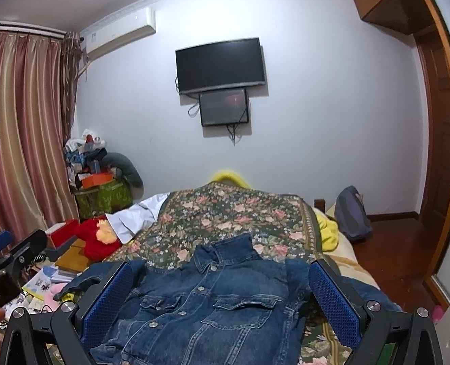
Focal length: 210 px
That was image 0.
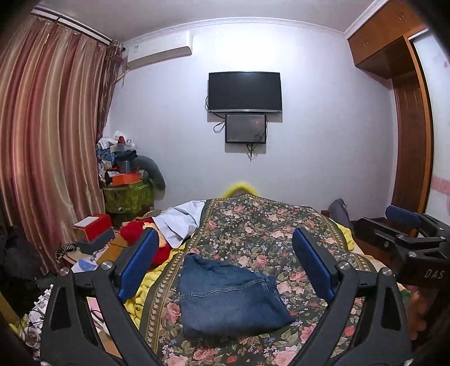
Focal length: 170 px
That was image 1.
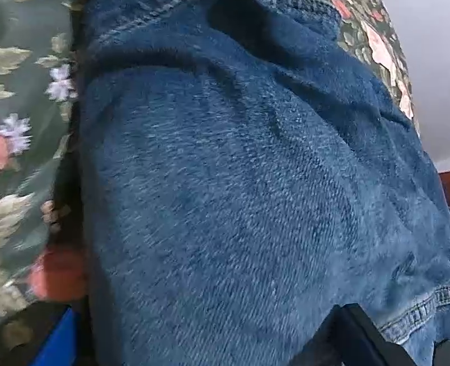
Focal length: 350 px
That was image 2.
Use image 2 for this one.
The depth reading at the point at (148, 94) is 0.11 m.
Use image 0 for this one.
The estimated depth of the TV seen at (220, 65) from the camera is 1.57 m.
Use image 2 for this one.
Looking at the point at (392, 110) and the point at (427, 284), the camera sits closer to the point at (427, 284).
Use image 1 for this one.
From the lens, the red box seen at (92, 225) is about 0.86 m away.
